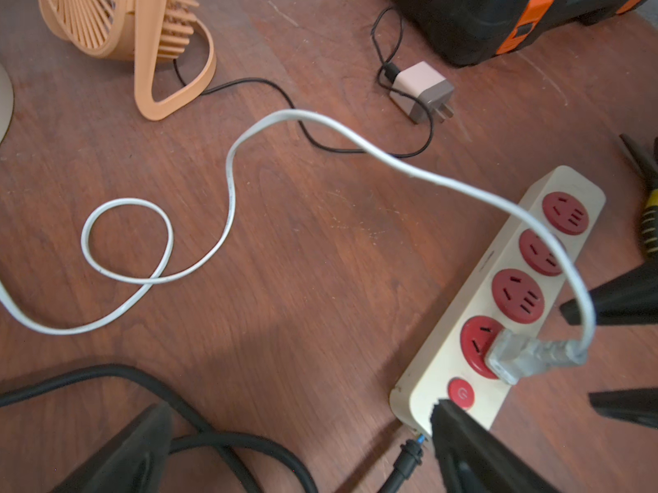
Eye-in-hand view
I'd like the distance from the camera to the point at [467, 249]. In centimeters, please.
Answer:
Close to 23.8cm.
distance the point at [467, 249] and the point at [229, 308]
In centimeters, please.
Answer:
Best guess: 19.3cm.
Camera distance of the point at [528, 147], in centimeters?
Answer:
It's roughly 29.6cm from the lens.
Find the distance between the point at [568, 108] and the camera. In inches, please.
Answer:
Roughly 13.0in from the viewpoint.
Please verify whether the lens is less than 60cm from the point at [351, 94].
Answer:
yes
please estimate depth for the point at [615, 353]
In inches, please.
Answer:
Around 9.0in.
